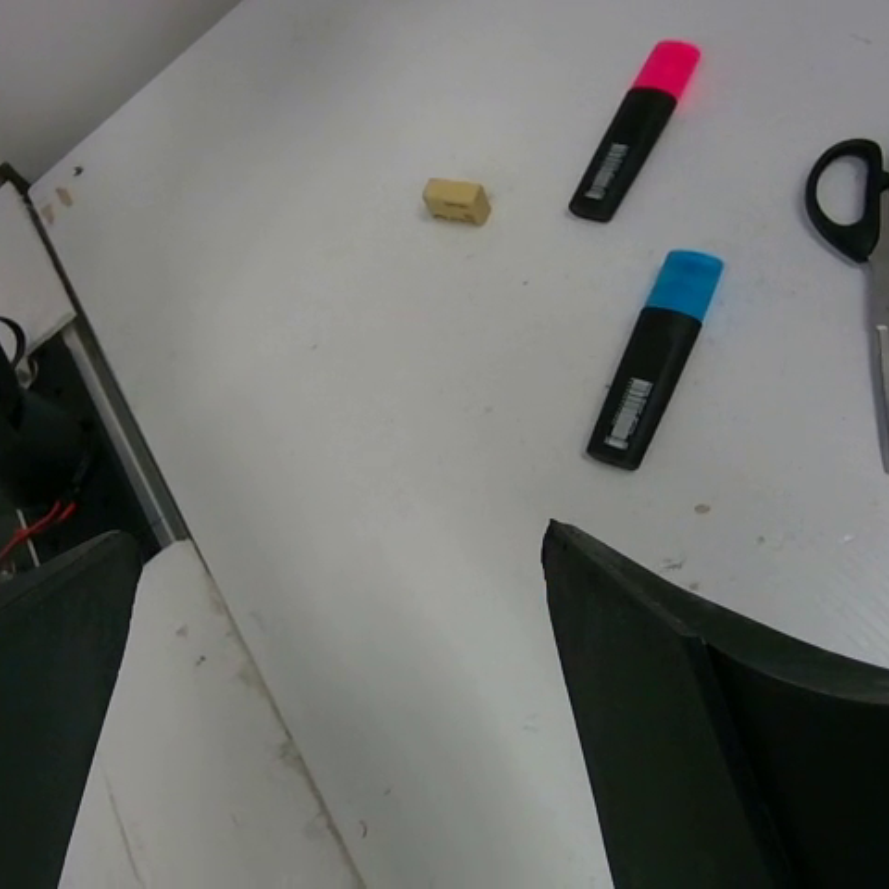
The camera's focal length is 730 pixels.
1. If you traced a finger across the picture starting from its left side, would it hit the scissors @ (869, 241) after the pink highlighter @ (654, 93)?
yes
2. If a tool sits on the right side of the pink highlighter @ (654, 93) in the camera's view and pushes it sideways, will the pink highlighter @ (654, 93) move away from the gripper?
no
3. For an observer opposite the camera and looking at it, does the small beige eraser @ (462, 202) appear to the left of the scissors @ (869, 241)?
no
